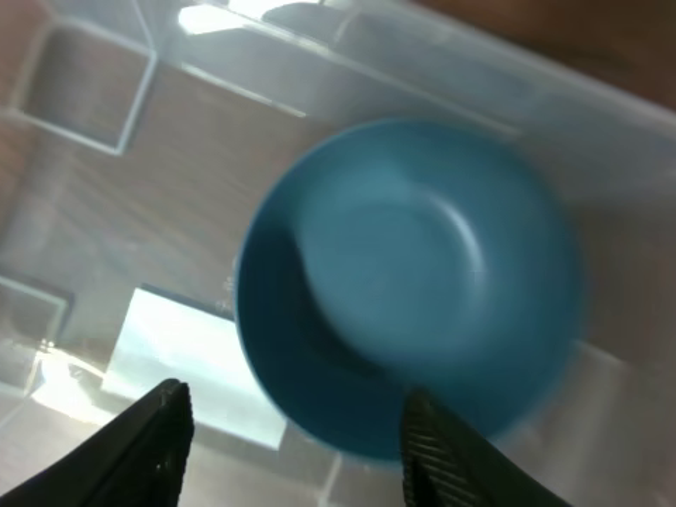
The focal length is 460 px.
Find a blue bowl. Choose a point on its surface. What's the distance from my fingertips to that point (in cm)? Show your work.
Where the fingertips would meet: pixel (289, 419), depth ≈ 9.5 cm
Blue bowl: pixel (409, 283), depth ≈ 25.8 cm
Ahead = object depth - fingertip depth = 25.8 - 9.5 = 16.3 cm
Right of the fingertips ≈ 6.7 cm
Down from the fingertips ≈ -1.7 cm
Distance = sqrt(ahead^2 + right^2 + down^2) = sqrt(16.3^2 + 6.7^2 + (-1.7)^2) = 17.7 cm
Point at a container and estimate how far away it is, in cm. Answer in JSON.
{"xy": [51, 192], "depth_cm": 29.5}
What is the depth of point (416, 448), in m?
0.09
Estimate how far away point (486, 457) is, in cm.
6.4
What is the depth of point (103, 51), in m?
0.29
